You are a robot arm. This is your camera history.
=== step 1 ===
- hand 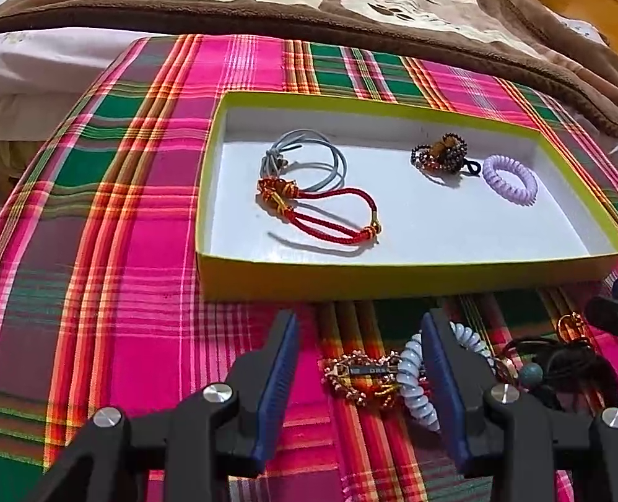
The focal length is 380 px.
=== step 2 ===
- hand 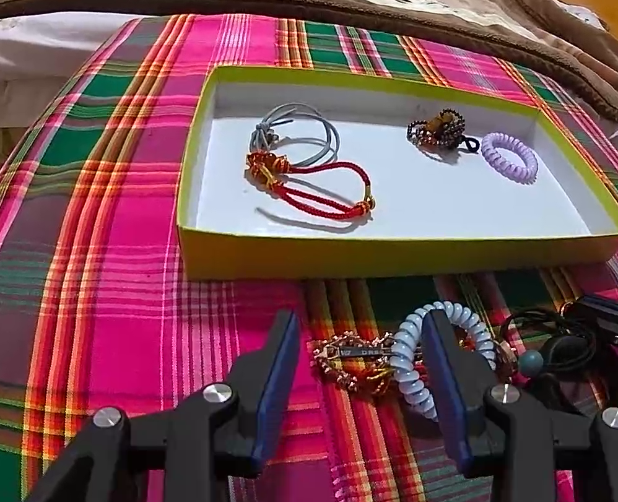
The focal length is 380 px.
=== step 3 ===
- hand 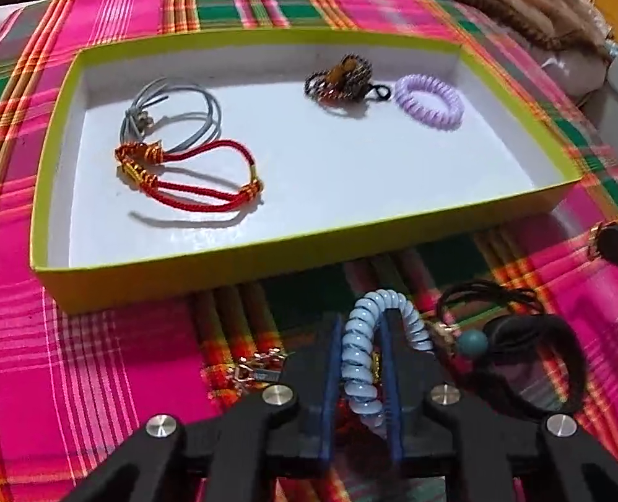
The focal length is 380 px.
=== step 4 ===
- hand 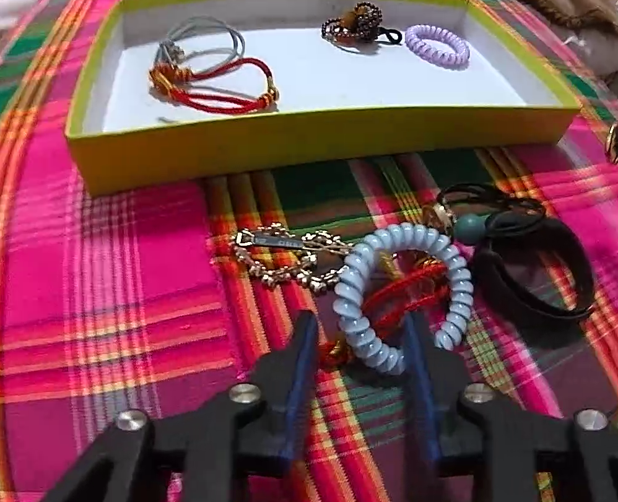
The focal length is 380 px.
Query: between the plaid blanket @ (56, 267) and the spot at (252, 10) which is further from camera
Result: The spot at (252, 10)
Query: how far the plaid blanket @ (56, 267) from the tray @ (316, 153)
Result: Roughly 123 mm
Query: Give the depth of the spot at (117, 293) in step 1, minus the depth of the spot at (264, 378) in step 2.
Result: 82 mm
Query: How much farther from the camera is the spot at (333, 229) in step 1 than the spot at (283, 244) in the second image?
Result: 59 mm
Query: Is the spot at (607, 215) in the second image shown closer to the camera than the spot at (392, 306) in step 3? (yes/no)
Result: No
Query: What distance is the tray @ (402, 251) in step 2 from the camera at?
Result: Roughly 163 mm
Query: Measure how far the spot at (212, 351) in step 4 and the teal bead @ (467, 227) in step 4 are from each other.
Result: Roughly 106 mm
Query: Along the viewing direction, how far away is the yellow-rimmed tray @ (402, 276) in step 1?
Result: Roughly 173 mm
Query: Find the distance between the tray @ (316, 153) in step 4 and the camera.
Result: Roughly 164 mm
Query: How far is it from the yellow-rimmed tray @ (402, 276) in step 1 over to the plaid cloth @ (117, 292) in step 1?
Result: Roughly 139 mm
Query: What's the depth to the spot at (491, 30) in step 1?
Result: Roughly 947 mm
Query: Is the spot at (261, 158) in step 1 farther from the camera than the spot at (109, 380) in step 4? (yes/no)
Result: Yes
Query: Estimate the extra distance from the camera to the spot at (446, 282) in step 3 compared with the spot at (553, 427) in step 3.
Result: Roughly 112 mm
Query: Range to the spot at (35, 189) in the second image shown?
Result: Roughly 183 mm
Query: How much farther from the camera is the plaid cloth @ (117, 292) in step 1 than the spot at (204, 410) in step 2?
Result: 95 mm
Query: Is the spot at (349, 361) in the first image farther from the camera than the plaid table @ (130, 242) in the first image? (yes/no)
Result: No
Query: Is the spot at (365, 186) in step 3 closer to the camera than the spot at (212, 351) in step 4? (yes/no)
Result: No
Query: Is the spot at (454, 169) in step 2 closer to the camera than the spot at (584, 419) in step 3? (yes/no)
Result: No
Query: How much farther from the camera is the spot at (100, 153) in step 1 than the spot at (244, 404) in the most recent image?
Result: 153 mm
